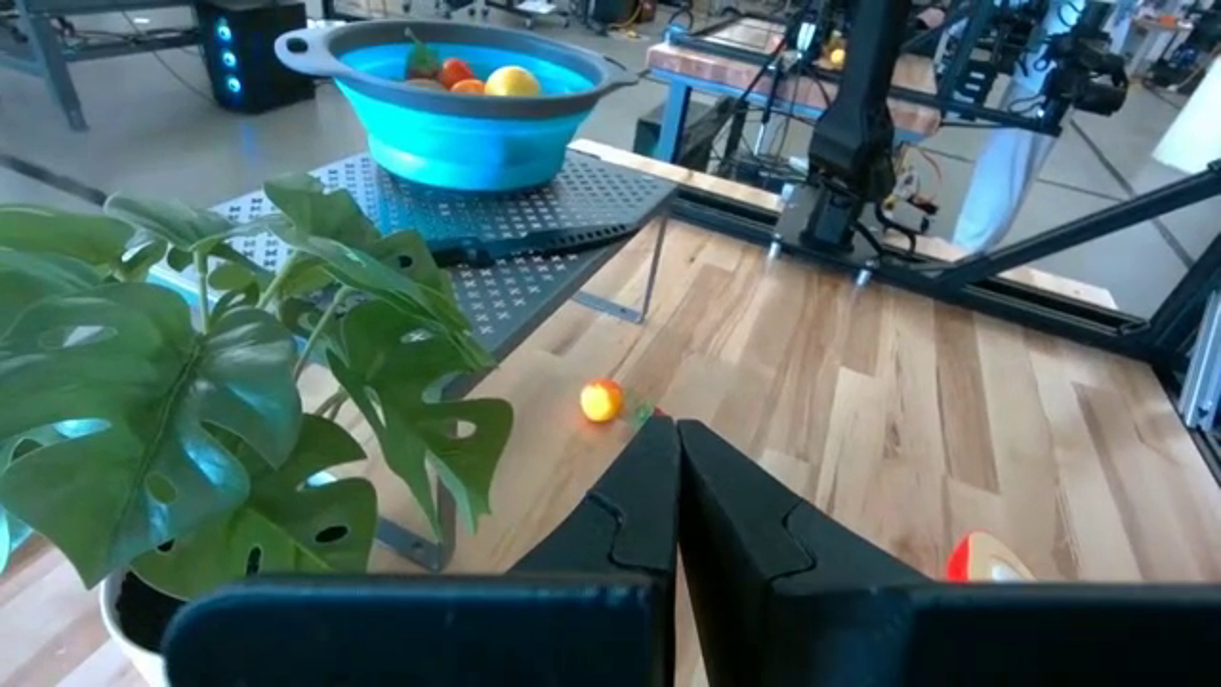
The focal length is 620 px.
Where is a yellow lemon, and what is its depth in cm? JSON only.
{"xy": [506, 79], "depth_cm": 44.0}
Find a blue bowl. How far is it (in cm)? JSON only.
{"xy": [464, 142], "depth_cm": 39.0}
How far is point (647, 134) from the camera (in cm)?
231.0
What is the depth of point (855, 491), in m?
0.45
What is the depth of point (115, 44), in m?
2.87
